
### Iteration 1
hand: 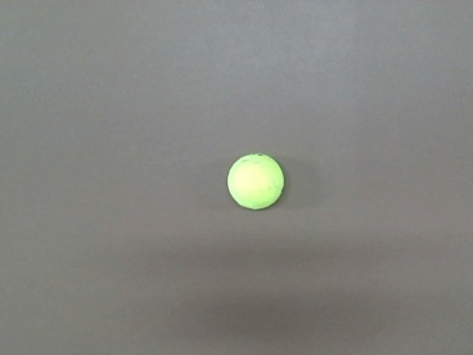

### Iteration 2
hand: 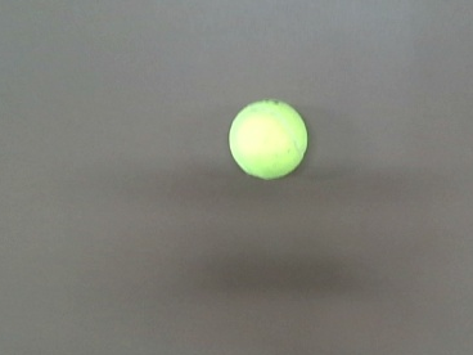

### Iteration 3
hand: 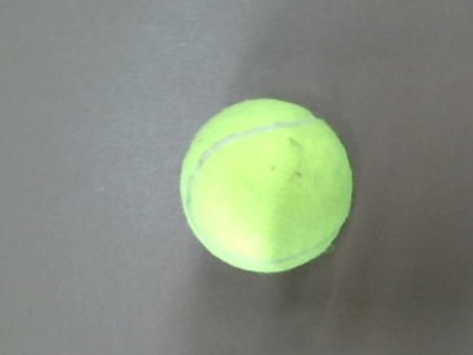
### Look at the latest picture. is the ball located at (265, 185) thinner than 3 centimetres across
no

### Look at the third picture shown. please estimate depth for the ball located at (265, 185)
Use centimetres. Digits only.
16.7

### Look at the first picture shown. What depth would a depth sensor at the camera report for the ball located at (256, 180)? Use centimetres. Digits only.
56.9

